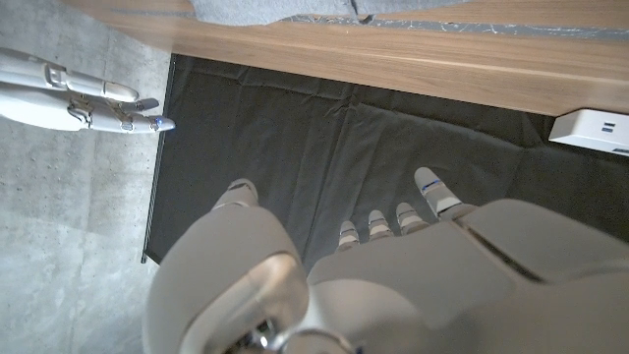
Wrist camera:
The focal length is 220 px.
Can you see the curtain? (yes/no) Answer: yes
